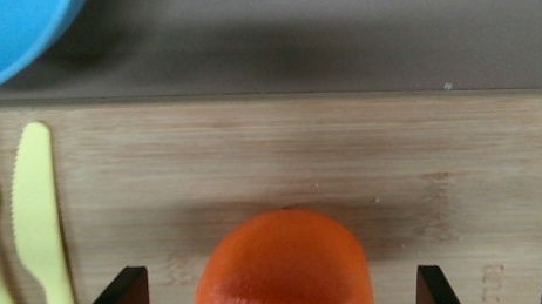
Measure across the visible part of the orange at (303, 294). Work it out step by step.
Real size ≈ 7.0 cm
Edge pixels: (196, 294), (372, 294)
Size in pixels = 372 - 196 = 176 px
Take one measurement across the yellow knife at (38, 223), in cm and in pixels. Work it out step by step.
Real size ≈ 2.1 cm
Edge pixels: (13, 227), (58, 220)
Size in pixels = √((58 - 13)² + (227 - 220)²) = 46 px
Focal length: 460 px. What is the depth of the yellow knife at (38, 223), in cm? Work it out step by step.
Depth = focal length × real size / size in pixels = 460 × 2.1 / 46 = 21.0 cm
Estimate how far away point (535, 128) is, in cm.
20.2
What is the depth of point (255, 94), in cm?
20.8
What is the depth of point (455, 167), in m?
0.206
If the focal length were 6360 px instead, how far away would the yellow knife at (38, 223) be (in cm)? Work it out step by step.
Depth = focal length × real size / size in pixels = 6360 × 2.1 / 46 = 290.3 cm
